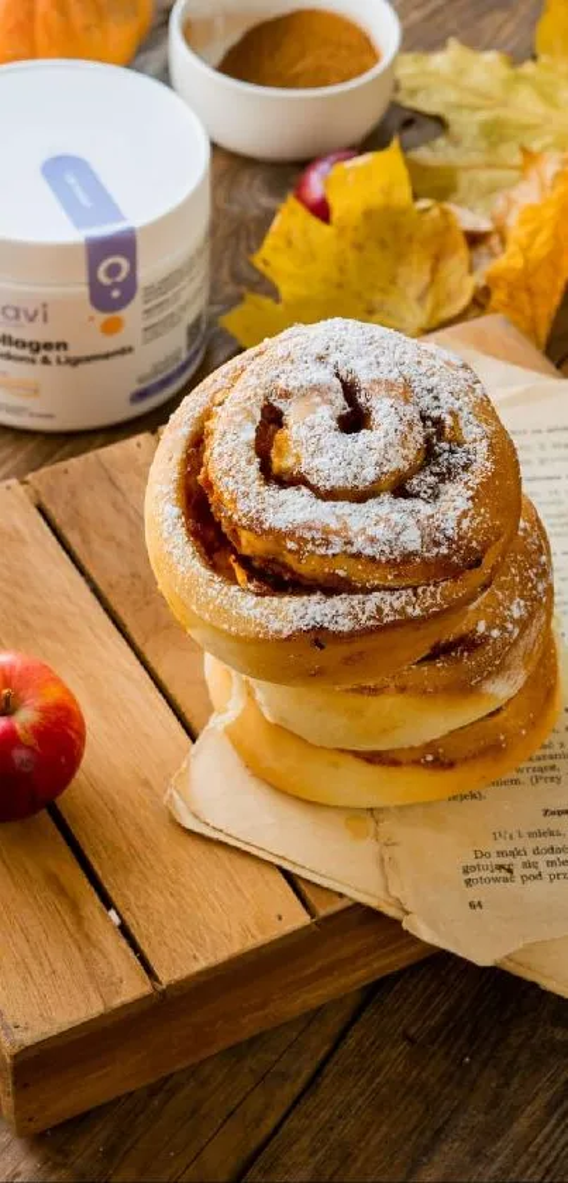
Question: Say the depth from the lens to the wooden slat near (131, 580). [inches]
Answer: ~26.0 inches

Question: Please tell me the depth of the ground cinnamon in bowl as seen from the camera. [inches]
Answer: ~32.0 inches

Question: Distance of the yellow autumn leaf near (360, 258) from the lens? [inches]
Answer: ~29.6 inches

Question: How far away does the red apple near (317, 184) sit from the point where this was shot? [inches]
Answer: ~31.0 inches

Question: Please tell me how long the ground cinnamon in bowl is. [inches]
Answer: ~2.2 inches

